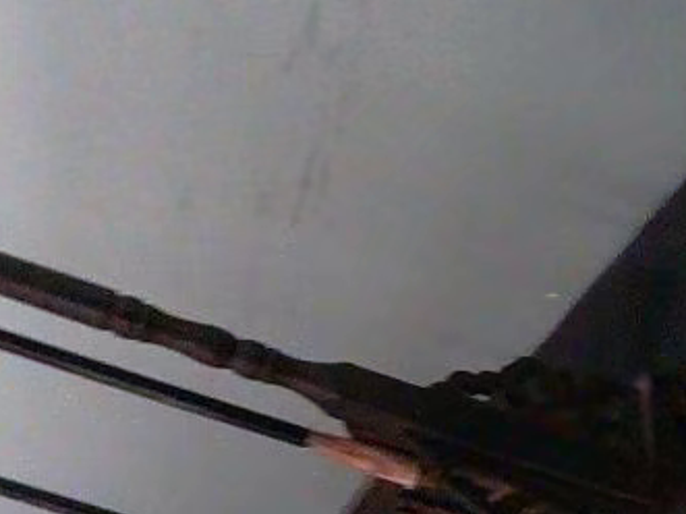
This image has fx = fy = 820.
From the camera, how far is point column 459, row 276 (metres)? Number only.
0.452
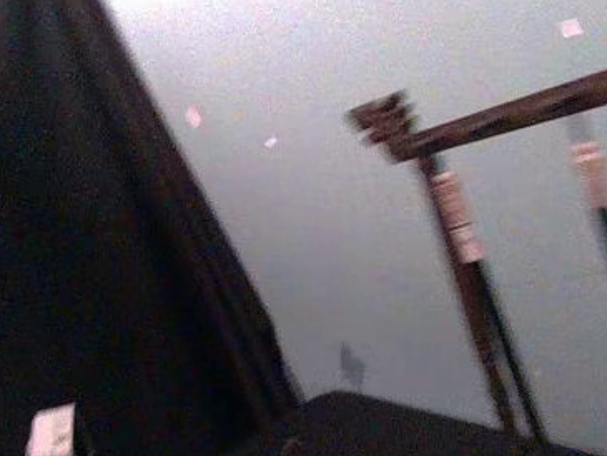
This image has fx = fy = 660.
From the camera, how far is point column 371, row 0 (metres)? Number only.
0.583
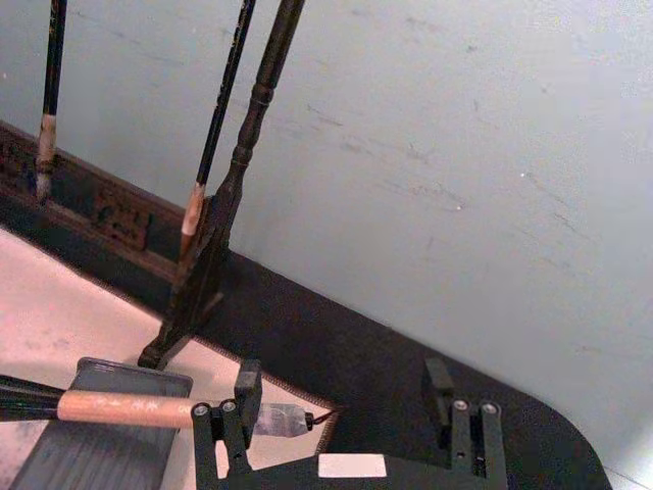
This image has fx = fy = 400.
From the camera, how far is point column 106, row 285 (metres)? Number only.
0.343
